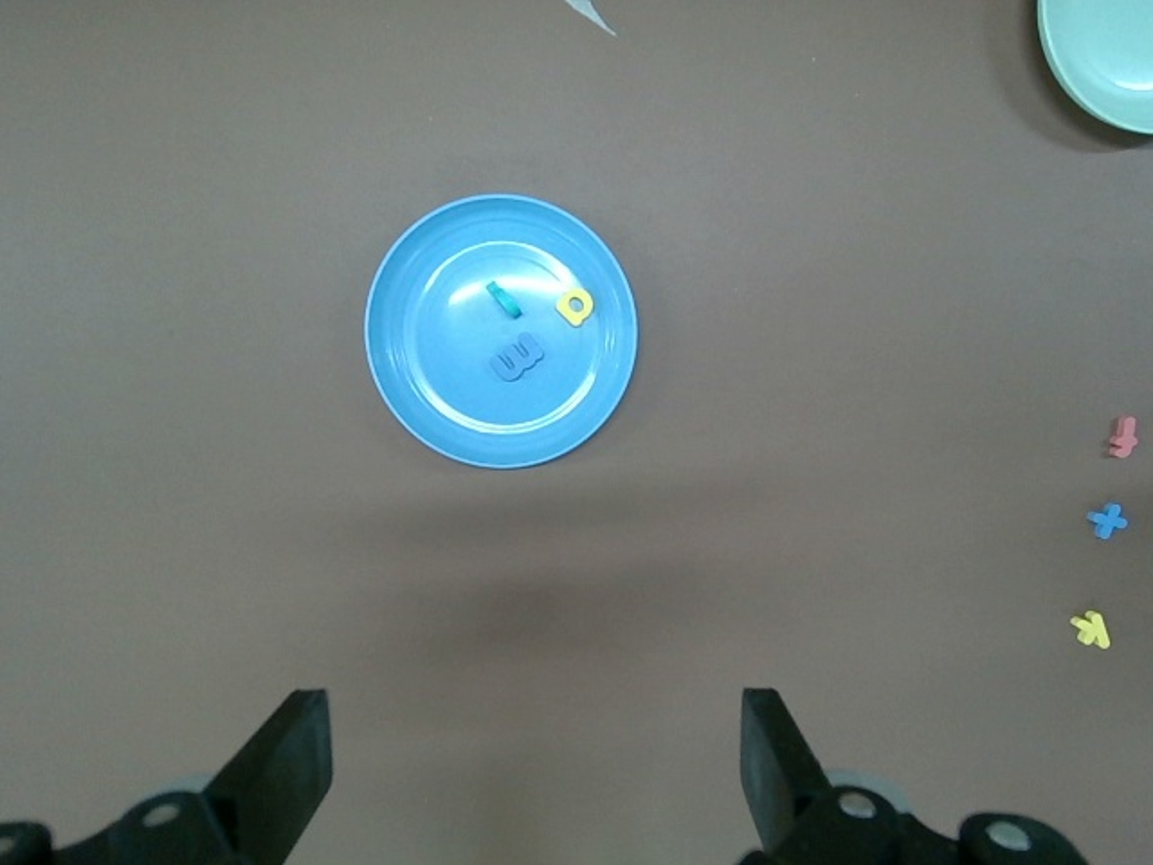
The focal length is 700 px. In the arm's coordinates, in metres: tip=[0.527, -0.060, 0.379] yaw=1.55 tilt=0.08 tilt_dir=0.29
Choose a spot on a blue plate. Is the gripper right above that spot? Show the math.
Blue plate: at (501, 314)
Spot straight below the gripper: (555, 442)
Gap right in the picture: about -0.038 m
Gap up in the picture: about 0.095 m
Picture right, in the arm's axes = (cos(yaw), sin(yaw)) = (cos(1.55), sin(1.55)) = (0.021, 1.000)
Picture up, in the arm's axes = (-sin(yaw), cos(yaw)) = (-1.000, 0.021)
Move = gap right * picture right + gap up * picture up = -0.038 * (0.021, 1.000) + 0.095 * (-1.000, 0.021) = (-0.096, -0.036) m
Goal = tip + move = (0.527, -0.060) + (-0.096, -0.036) = (0.431, -0.096) m
Length of the move = sqrt((-0.096)^2 + (-0.036)^2) = 0.103 m
Lined up (within 0.02 m)? 0.103 >= 0.02, so no
